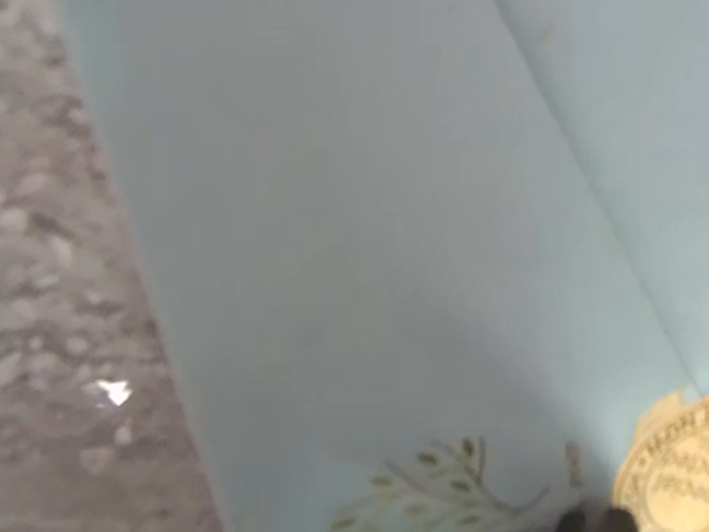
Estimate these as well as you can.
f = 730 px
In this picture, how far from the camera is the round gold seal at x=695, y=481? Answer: The camera is 10 cm from the round gold seal at x=695, y=481.
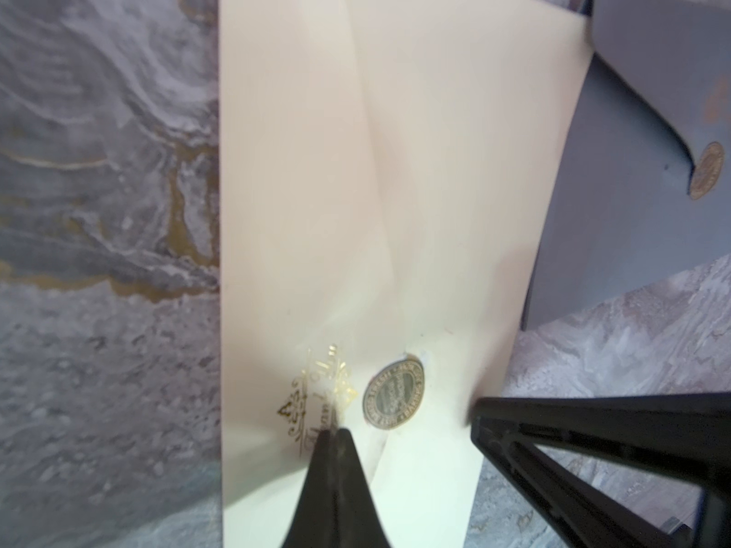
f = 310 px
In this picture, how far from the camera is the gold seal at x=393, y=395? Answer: The camera is 11 cm from the gold seal at x=393, y=395.
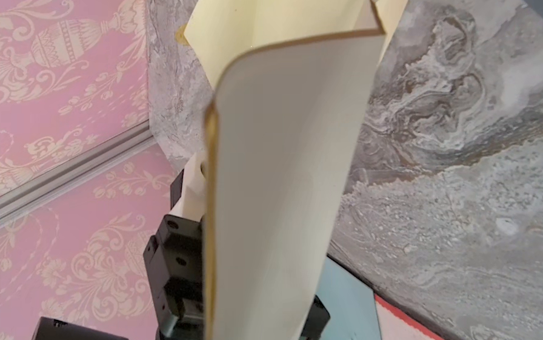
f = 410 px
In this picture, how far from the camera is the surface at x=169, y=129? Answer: The camera is 67 cm from the surface at x=169, y=129.
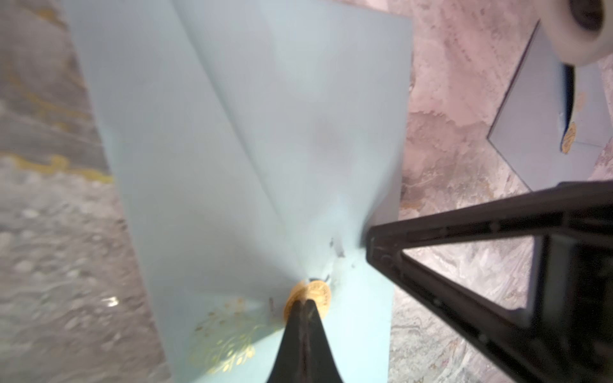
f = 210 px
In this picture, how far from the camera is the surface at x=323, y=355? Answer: The camera is 6 cm from the surface at x=323, y=355.
